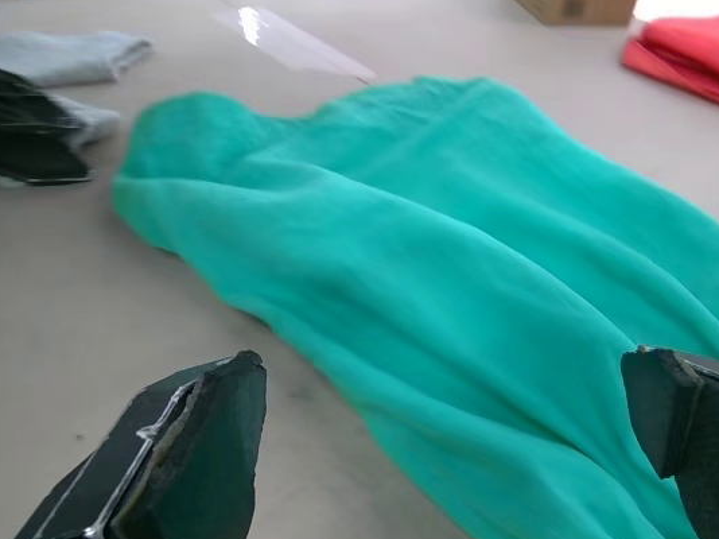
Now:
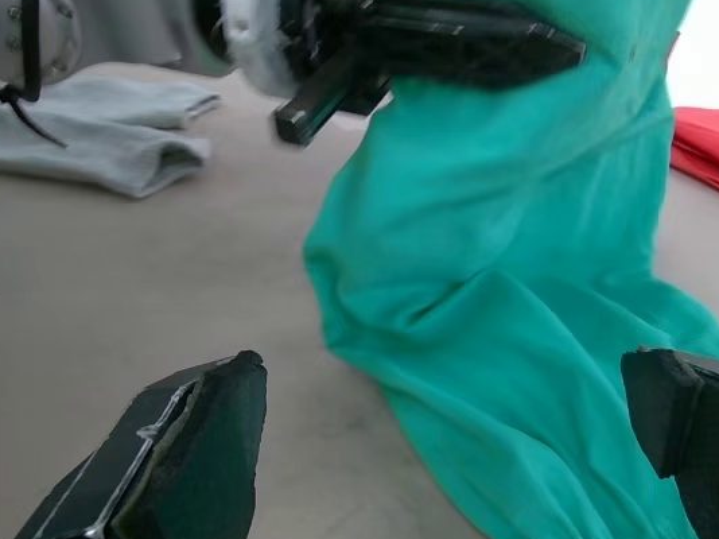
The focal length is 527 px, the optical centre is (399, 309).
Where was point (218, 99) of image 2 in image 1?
[149, 45]
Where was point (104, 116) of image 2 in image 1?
[19, 74]
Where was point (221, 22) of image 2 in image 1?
out of view
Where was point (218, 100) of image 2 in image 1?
[149, 47]
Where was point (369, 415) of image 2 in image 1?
[312, 382]
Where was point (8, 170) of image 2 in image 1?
out of view
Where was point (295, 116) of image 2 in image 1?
moved
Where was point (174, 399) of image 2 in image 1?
on the gripper
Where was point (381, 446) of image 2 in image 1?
[326, 417]
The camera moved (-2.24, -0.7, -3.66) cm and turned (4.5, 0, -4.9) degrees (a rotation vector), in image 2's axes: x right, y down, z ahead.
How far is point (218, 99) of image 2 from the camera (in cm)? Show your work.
Match in image 1: (149, 45)
Lens distortion: small
With the camera's turn undone = (149, 45) rotated by (-4.5, 0, 4.9) degrees = (179, 76)
Shift in x = 179 - 218 = -39 px
Pixels from centre = 179 - 399 = -220 px
Depth = (focal length × move right - pixels from centre × move ahead) / shift = (527 × (-2.24) - (-220) × (-3.66)) / (-39) = (-1180.48 - 805.2) / (-39) = -1985.68 / (-39) = 50.9 cm
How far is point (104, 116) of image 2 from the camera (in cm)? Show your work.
Match in image 1: (19, 74)
Lens distortion: too large to triangulate
Depth ≈ 44.6 cm
